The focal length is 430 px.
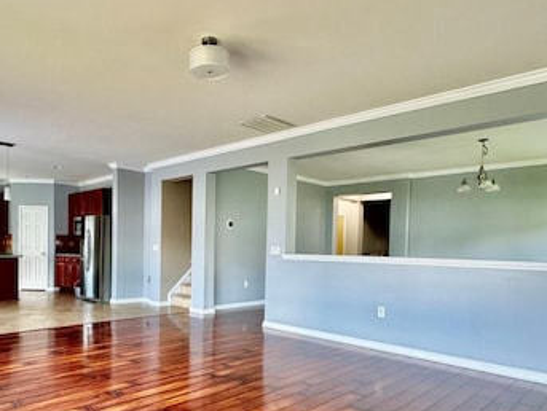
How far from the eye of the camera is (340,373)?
3.68m

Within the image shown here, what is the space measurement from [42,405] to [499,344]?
3802 mm

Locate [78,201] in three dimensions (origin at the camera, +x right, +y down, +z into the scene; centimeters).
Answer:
(-430, -6, 905)

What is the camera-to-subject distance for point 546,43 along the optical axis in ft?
11.2

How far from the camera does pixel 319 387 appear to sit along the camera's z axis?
10.8ft

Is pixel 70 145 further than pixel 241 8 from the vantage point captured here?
Yes

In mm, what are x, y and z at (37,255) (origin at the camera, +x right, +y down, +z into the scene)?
(-5544, 1188, 9358)

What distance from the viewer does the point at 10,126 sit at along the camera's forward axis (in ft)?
16.9

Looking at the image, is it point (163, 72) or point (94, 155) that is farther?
point (94, 155)

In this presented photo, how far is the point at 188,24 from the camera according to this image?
2910mm

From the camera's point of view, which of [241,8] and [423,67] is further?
[423,67]

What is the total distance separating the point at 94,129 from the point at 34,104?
1.02 meters

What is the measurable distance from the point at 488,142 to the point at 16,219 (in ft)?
30.4

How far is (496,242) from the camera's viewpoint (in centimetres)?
750

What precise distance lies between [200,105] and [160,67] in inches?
39.1

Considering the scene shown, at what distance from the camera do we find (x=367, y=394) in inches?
126

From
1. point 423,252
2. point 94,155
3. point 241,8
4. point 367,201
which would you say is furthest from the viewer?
point 367,201

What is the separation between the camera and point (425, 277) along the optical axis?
450cm

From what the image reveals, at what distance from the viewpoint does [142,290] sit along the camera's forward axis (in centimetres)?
781

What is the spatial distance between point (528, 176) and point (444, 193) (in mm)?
1213

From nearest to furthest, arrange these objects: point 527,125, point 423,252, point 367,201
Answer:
point 527,125 < point 423,252 < point 367,201

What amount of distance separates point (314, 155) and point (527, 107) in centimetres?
215

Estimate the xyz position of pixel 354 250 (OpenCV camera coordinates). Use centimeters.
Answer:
(192, 121, 1098)
